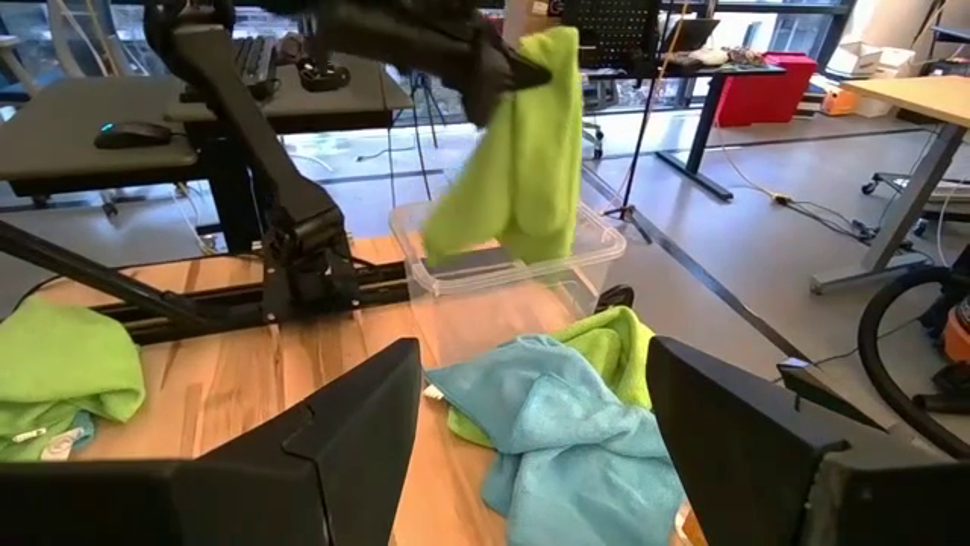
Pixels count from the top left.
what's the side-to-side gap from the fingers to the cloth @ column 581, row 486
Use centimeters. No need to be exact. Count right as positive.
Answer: +7
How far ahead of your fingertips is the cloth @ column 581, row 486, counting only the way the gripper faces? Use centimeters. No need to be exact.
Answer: 27
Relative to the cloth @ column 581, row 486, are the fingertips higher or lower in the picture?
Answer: higher
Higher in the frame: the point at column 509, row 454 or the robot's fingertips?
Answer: the robot's fingertips
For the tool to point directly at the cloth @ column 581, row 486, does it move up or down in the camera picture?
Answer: down
